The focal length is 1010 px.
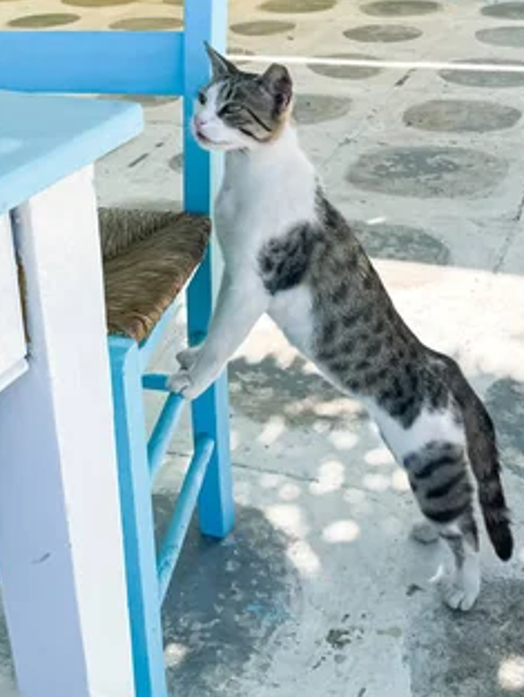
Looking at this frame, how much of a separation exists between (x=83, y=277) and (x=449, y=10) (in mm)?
4427

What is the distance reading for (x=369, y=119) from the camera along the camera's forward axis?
324cm

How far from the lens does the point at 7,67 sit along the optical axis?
1.29 metres

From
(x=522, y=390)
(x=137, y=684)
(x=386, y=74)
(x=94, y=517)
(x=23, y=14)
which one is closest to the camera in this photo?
(x=94, y=517)

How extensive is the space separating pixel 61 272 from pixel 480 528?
40.1 inches

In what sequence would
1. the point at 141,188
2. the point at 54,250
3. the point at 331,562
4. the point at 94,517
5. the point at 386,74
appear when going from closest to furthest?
the point at 54,250, the point at 94,517, the point at 331,562, the point at 141,188, the point at 386,74

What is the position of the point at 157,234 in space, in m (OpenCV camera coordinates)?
(-0.14, -0.15, 1.29)

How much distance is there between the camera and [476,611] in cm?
137

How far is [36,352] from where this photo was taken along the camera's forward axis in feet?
2.14

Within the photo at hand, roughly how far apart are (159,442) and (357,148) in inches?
76.9

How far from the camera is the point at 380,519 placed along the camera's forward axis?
1553 mm

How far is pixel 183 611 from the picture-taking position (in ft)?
4.60

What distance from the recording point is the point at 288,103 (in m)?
1.28

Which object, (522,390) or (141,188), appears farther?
(141,188)

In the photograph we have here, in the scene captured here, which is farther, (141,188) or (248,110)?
(141,188)

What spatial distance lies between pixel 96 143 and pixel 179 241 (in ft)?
2.02

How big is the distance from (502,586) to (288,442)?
459 mm

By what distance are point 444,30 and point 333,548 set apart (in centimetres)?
336

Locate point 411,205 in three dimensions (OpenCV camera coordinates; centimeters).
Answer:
(38, -37, 260)

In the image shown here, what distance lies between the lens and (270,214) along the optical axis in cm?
127

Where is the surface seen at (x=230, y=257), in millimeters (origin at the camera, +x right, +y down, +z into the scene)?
(-40, -117, 1286)

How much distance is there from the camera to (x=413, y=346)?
4.49 feet

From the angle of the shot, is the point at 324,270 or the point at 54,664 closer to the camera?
the point at 54,664
